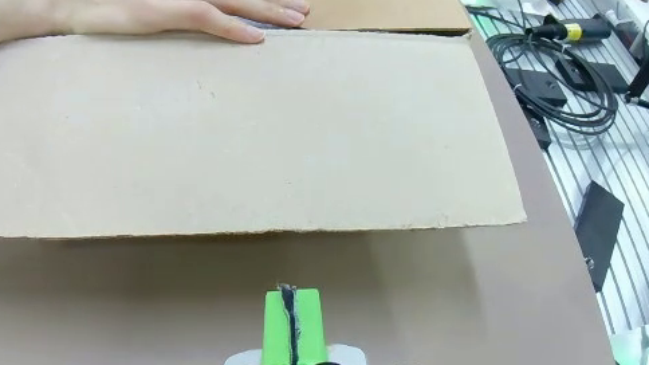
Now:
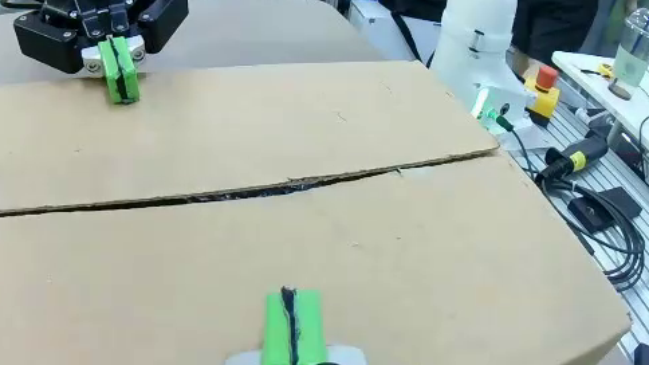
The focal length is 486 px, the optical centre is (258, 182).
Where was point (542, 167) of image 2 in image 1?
[536, 25]
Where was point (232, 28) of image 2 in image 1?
out of view
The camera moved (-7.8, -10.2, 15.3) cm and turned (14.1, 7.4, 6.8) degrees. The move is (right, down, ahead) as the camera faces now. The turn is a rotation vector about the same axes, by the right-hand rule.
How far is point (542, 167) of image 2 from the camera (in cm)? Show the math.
Same point in image 1: (536, 25)
Lens distortion: too large to triangulate
Estimated depth ≈ 67.9 cm
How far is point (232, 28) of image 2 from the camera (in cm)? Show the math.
Same point in image 1: out of view, so can't triangulate
Estimated depth ≈ 64.1 cm
